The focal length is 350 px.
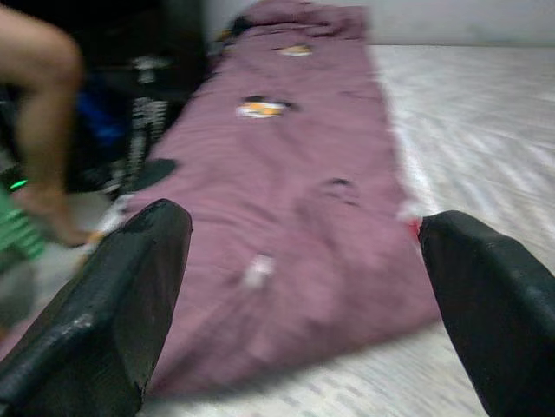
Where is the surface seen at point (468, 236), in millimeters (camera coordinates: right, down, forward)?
(43, 7, 79)

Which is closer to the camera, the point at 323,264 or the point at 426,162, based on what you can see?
the point at 323,264

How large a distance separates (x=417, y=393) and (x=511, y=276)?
27.5cm

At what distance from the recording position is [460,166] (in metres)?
0.590

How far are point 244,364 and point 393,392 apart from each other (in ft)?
0.412

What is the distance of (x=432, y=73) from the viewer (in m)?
1.012

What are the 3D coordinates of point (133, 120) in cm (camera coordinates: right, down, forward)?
(-44.7, -26.2, 109.2)

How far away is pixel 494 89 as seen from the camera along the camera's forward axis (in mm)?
900

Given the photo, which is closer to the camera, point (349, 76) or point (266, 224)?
point (266, 224)

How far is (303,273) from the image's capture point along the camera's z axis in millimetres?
311

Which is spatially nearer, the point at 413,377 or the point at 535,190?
the point at 413,377

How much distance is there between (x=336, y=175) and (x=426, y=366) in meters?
0.271

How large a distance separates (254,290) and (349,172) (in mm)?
272

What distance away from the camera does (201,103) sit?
0.795 m

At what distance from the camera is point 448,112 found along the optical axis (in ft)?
2.559

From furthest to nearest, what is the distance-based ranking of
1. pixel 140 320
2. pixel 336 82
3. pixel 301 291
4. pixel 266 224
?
pixel 336 82
pixel 266 224
pixel 301 291
pixel 140 320

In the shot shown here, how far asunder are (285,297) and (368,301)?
0.075 metres

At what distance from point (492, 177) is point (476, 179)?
0.097 feet

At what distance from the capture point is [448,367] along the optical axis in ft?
1.007

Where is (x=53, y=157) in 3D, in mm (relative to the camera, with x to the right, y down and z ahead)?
(-570, -120, 892)

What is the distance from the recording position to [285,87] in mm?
848

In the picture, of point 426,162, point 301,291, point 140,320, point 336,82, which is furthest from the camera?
point 336,82

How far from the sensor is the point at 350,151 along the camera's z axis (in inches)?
22.24
